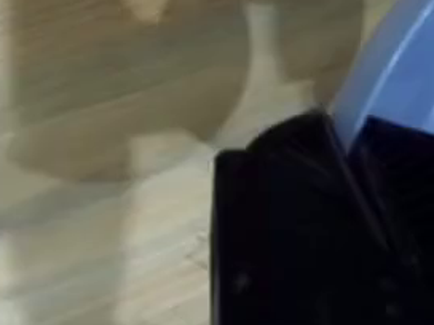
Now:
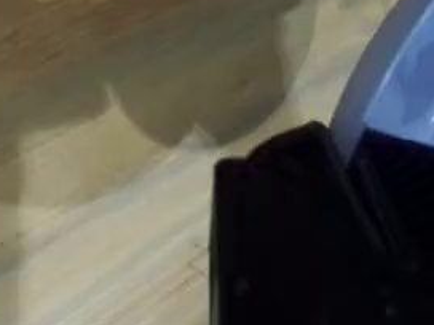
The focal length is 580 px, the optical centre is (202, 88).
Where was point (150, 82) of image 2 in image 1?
[250, 49]
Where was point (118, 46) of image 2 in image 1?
[224, 12]
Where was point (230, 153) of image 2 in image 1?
hidden
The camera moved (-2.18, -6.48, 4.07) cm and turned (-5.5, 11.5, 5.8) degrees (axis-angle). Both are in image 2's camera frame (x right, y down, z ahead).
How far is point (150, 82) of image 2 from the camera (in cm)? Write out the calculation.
Same point in image 1: (250, 49)
Lens distortion: small
Corrected for the turn = (250, 49) rotated by (5.5, -11.5, -5.8) degrees = (126, -7)
Disparity in y = -7 − 82 = -89 px
Pixels from centre = -7 − 88 = -95 px
Depth = (focal length × move down − pixels from centre × move ahead) / disparity = (580 × (-6.48) − (-95) × 4.07) / (-89) = (-3758.4 − (-386.65)) / (-89) = -3371.75 / (-89) = 37.9 cm
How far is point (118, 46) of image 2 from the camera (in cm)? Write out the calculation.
Same point in image 1: (224, 12)
Lens distortion: small
Corrected for the turn = (224, 12) rotated by (5.5, -11.5, -5.8) degrees = (95, -43)
Disparity in y = -43 − 46 = -89 px
Pixels from centre = -43 − 88 = -131 px
Depth = (focal length × move down − pixels from centre × move ahead) / disparity = (580 × (-6.48) − (-131) × 4.07) / (-89) = (-3758.4 − (-533.17)) / (-89) = -3225.23 / (-89) = 36.2 cm
